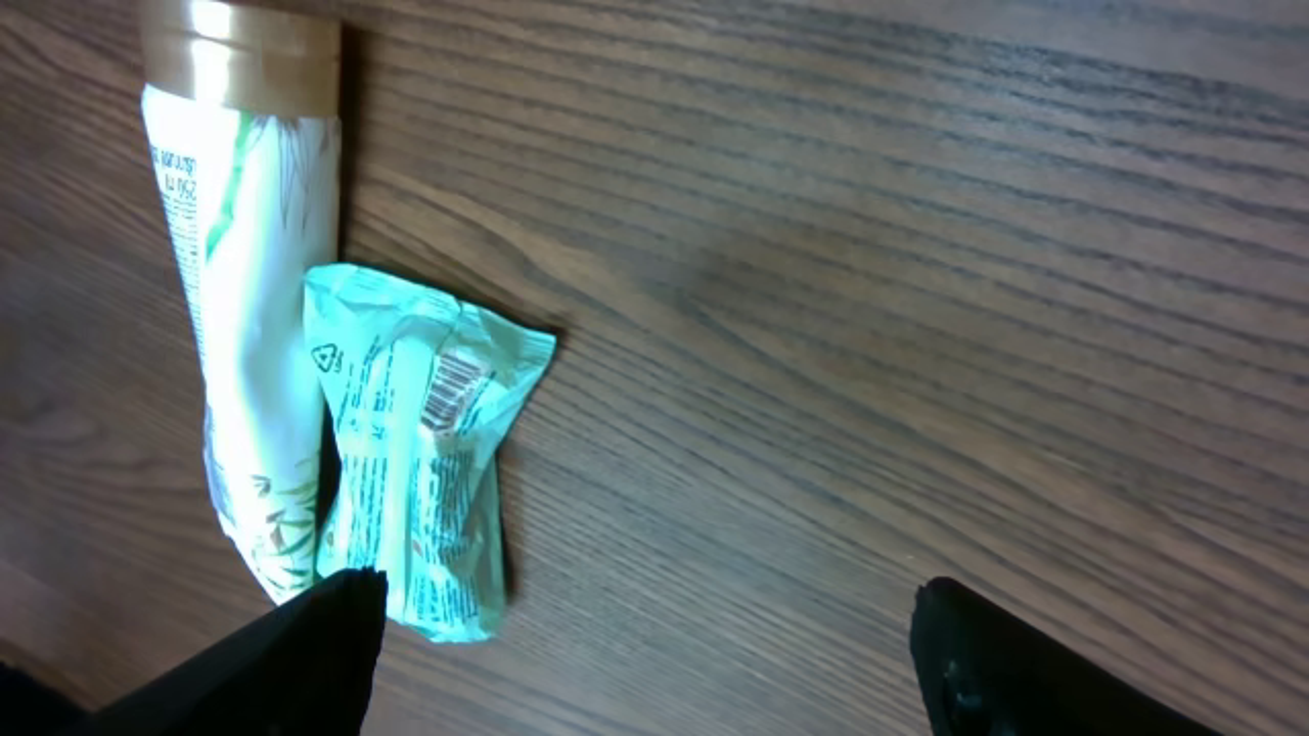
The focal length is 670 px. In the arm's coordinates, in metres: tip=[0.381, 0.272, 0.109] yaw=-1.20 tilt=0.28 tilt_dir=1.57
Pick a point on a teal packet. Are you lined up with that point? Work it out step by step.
Teal packet: at (430, 364)
Where the gripper would land: (748, 363)
Offset right in the picture ≈ -0.093 m
Offset up in the picture ≈ -0.001 m
Picture right, in the arm's axes = (cos(yaw), sin(yaw)) = (cos(-1.20), sin(-1.20)) = (0.362, -0.932)
Picture up, in the arm's axes = (-sin(yaw), cos(yaw)) = (0.932, 0.362)
Move = offset right × picture right + offset up × picture up = -0.093 × (0.362, -0.932) + (-0.001) × (0.932, 0.362) = (-0.035, 0.086) m
Goal = tip + move = (0.381, 0.272) + (-0.035, 0.086) = (0.346, 0.358) m
Distance to move = √((-0.035)² + 0.086²) = 0.093 m
Lined up (within 0.02 m)? 0.093 ≥ 0.02, so no
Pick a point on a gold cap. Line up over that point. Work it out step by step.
Gold cap: at (242, 58)
Where the gripper would land: (748, 363)
Offset right in the picture ≈ -0.129 m
Offset up in the picture ≈ 0.083 m
Picture right, in the arm's axes = (cos(yaw), sin(yaw)) = (cos(-1.20), sin(-1.20)) = (0.362, -0.932)
Picture up, in the arm's axes = (-sin(yaw), cos(yaw)) = (0.932, 0.362)
Move = offset right × picture right + offset up × picture up = -0.129 × (0.362, -0.932) + 0.083 × (0.932, 0.362) = (0.031, 0.150) m
Goal = tip + move = (0.381, 0.272) + (0.031, 0.150) = (0.412, 0.422) m
Distance to move = √(0.031² + 0.150²) = 0.153 m
Lined up before moving (within 0.02 m)? 0.153 ≥ 0.02, so no
